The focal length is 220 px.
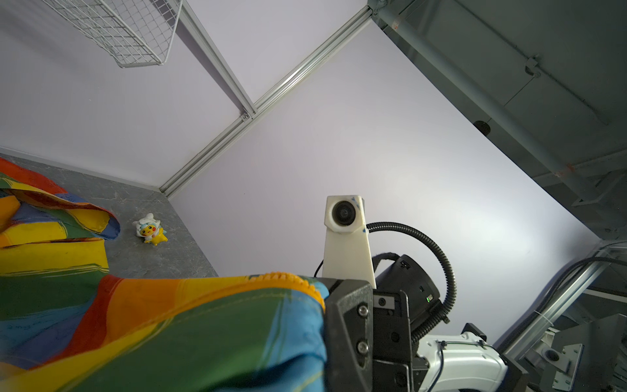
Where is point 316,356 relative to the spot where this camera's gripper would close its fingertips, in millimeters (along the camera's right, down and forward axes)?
(1, -3, -25)

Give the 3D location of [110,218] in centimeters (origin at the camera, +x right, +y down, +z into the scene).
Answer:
(-38.4, 4.4, 40.9)

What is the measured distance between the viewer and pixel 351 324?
153 mm

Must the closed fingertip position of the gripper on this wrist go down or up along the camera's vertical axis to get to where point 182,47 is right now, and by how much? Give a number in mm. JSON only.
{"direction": "up", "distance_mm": 352}

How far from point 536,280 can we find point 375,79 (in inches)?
30.18

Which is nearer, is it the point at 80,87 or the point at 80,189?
the point at 80,87

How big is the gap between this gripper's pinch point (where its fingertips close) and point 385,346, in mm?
99

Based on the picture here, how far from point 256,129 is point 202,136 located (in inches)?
6.89

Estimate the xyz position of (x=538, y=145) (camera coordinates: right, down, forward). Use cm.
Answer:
(190.3, -37.9, 189.3)

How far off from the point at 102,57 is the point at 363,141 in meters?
0.656

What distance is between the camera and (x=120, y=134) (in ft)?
1.713

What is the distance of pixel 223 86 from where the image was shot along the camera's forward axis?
0.636 m

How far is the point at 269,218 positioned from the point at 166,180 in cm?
36.3

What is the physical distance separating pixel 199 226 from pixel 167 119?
326 mm

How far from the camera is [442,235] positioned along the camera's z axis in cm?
68.4

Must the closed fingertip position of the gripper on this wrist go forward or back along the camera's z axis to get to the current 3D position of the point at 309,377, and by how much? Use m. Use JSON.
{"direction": "back", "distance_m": 0.030}

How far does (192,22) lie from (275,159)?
0.401m

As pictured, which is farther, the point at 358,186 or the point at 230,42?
the point at 358,186

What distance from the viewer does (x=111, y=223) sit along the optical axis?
411 millimetres

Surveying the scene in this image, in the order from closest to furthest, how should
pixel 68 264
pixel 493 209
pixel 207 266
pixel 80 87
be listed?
pixel 68 264 < pixel 80 87 < pixel 207 266 < pixel 493 209

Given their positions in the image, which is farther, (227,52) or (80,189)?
(227,52)

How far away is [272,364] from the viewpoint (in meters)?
0.066

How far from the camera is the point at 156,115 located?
55.5cm

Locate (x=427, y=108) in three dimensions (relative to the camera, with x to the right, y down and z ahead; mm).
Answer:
(376, -269, 753)

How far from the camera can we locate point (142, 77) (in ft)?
1.564

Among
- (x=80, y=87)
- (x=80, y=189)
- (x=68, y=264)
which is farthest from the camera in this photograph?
(x=80, y=189)

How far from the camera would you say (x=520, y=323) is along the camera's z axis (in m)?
0.621
